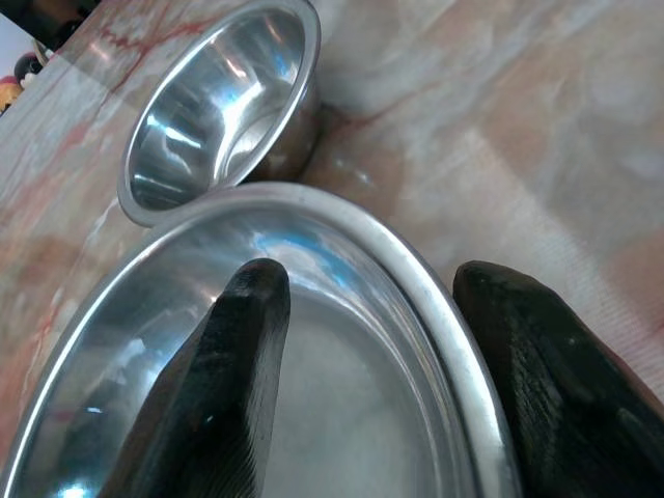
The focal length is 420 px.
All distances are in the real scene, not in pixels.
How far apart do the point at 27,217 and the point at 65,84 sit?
0.804 ft

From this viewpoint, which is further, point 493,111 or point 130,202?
point 130,202

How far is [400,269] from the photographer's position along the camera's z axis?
0.090 meters

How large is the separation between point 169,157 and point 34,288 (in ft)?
0.625

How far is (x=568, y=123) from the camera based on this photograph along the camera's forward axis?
131mm

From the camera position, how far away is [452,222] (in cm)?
13.9

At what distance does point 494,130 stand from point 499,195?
0.087 feet

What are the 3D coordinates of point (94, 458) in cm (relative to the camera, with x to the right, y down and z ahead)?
(-8.4, 7.6, 14.8)

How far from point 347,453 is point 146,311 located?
0.089 meters

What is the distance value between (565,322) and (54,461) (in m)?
0.166

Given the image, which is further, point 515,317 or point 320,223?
point 320,223

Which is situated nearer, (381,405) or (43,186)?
(381,405)

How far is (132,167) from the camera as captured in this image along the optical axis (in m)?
0.205

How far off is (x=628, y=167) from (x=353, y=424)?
4.27 inches

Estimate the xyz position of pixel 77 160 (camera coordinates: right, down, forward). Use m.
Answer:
(-0.236, -0.078, 0.387)

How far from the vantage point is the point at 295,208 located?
4.55 inches

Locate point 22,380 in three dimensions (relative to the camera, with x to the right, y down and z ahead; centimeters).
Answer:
(-19.5, 8.6, 26.3)

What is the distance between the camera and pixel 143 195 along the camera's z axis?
0.196m

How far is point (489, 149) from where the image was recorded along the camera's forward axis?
0.143m

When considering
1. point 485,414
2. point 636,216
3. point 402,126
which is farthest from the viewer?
point 402,126

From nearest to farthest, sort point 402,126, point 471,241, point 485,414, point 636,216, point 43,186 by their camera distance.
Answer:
1. point 485,414
2. point 636,216
3. point 471,241
4. point 402,126
5. point 43,186

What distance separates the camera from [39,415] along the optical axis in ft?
0.481

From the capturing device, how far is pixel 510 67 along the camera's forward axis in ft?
0.499
